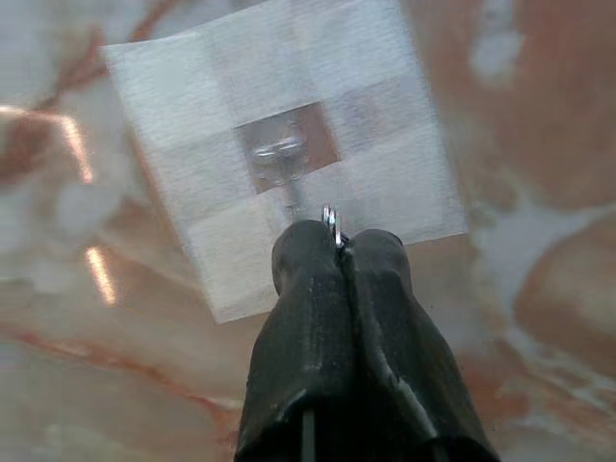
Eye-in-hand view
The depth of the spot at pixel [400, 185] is 0.140 meters.
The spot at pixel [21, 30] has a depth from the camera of 0.131 meters.
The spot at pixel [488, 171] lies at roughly 0.138 meters from the camera.
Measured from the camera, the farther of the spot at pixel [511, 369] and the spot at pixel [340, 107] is the spot at pixel [511, 369].
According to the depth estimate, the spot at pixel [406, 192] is 0.141 meters from the camera.
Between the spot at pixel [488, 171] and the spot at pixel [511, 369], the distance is 0.083 meters.
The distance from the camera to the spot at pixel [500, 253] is 0.146 meters.
